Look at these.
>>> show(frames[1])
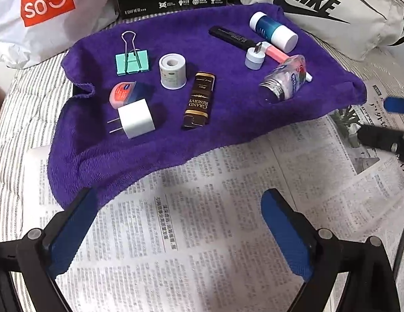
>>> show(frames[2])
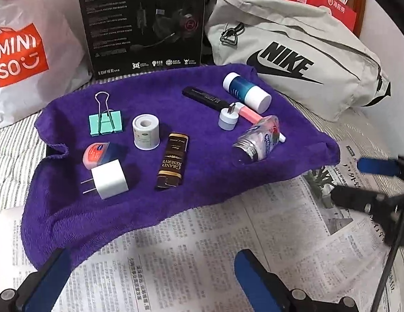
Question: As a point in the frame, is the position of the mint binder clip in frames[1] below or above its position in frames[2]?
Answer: above

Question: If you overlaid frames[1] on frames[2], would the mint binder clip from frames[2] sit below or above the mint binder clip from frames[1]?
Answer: below

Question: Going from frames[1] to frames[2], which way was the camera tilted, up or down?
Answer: up

